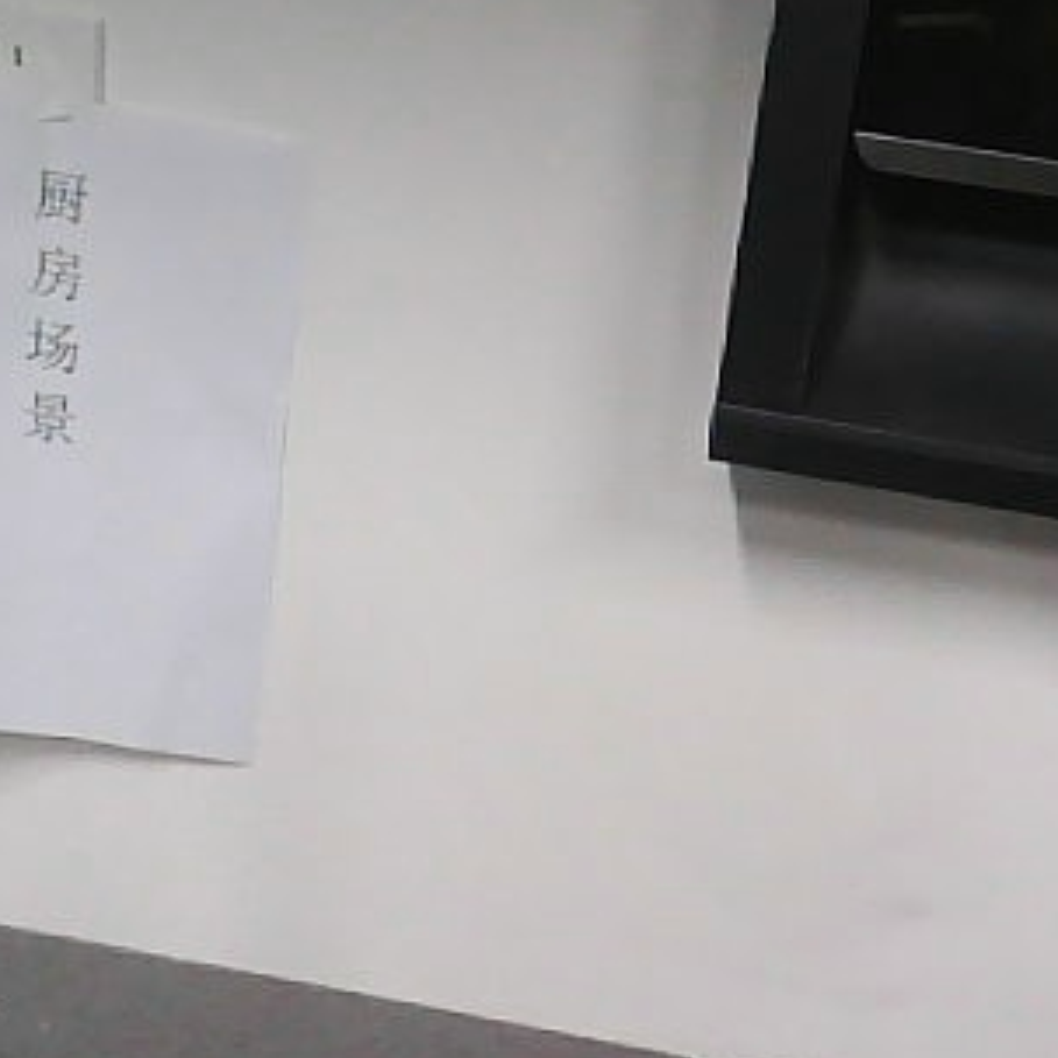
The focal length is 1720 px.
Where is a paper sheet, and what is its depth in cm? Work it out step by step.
Position in the image: (50, 295)
Edges: (13, 727), (66, 115)
Size in the image = √((66 − 13)² + (727 − 115)²) = 614 px
Real size ≈ 28.1 cm
Distance = focal length × real size ÷ size in the image = 1720 × 28.1 ÷ 614 = 78.7 cm
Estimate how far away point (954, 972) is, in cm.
83.0
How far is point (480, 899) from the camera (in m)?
0.85
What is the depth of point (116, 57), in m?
0.74
